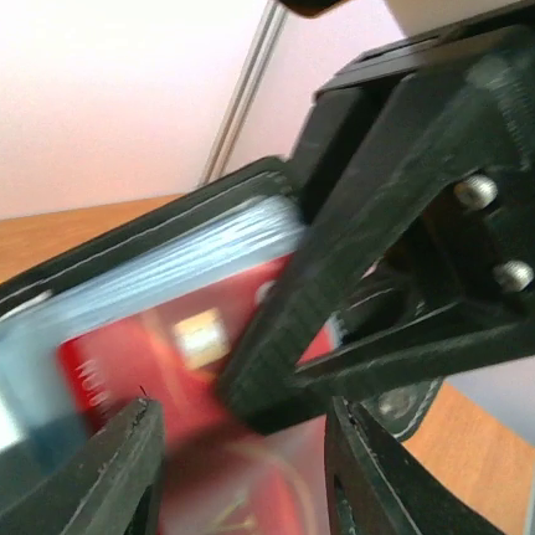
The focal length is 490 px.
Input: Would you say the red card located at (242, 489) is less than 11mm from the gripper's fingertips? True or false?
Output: false
